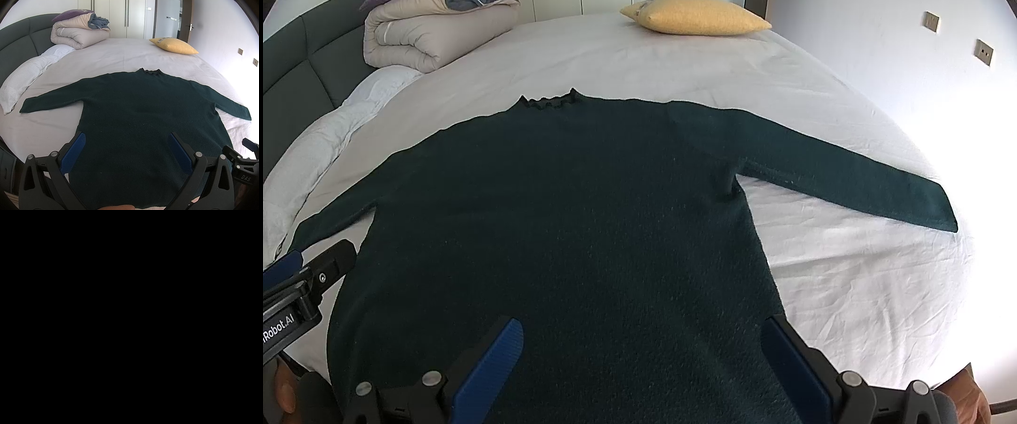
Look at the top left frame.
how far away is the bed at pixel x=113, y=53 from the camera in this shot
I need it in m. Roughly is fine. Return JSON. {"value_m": 0.70}
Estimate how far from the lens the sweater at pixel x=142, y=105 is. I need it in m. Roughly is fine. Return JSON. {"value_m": 0.27}
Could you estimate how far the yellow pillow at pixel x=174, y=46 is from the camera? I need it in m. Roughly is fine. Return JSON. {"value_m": 0.71}
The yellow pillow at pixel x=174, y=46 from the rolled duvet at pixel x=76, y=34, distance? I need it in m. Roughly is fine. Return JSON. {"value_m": 1.00}
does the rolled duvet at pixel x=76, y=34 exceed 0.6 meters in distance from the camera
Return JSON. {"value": true}
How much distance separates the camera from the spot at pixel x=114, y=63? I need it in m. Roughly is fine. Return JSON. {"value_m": 0.55}
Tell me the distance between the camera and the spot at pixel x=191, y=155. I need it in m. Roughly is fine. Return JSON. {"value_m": 0.06}
